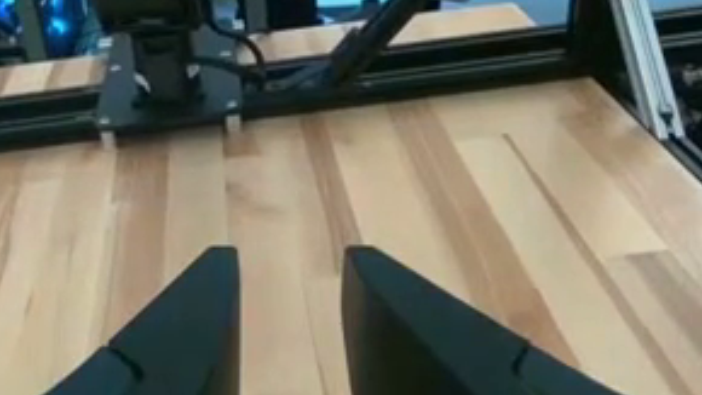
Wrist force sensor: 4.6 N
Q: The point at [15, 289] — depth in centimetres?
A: 49.1 centimetres
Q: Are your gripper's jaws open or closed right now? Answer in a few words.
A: They are open.
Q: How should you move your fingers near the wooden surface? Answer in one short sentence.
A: Lower them slowly and stop before they press hard, so the wood isn't scratched.
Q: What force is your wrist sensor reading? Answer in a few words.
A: 4.6 N
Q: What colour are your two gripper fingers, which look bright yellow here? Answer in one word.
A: Black
